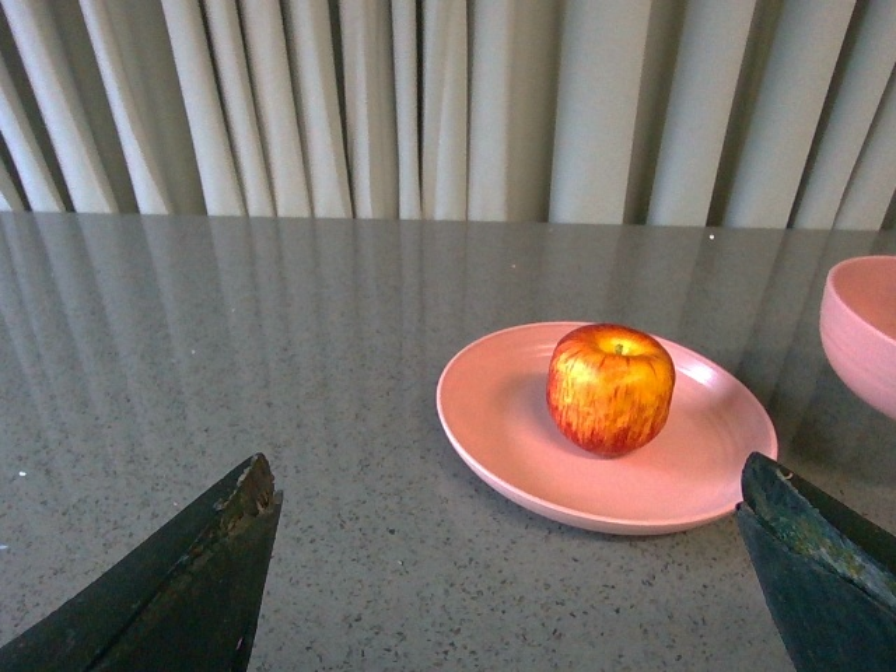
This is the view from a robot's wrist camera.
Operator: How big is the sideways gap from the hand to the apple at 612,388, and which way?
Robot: Right by 7.7 centimetres
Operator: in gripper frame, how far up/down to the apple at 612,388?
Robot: Down by 9.5 centimetres
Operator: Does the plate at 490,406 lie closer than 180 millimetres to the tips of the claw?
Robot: No
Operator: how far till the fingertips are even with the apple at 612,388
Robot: ~16.1 centimetres
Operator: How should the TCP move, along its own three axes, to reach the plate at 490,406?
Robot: Right by 1.9 centimetres, down by 14.6 centimetres, forward by 21.4 centimetres
